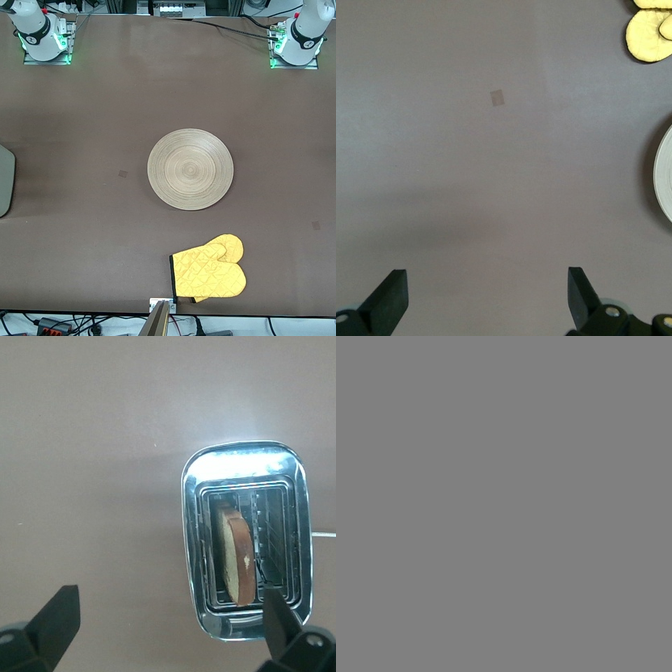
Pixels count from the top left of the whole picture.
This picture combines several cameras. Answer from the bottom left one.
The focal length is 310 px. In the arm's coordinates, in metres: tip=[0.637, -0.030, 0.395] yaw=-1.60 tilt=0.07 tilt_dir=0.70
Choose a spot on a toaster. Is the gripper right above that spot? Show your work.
Toaster: at (246, 459)
Spot straight below the gripper: (193, 518)
Gap right in the image ≈ 0.063 m
Gap up in the image ≈ 0.071 m
Image right, in the arm's axes = (cos(yaw), sin(yaw)) = (cos(-1.60), sin(-1.60)) = (-0.029, -1.000)
Image up, in the arm's axes = (-sin(yaw), cos(yaw)) = (1.000, -0.029)
Move = gap right · image right + gap up · image up = 0.063 · (-0.029, -1.000) + 0.071 · (1.000, -0.029) = (0.069, -0.065) m
Goal = tip + move = (0.637, -0.030) + (0.069, -0.065) = (0.706, -0.095) m
Distance to move = √(0.069² + (-0.065)²) = 0.095 m
Lined up (within 0.02 m)? 0.095 ≥ 0.02, so no
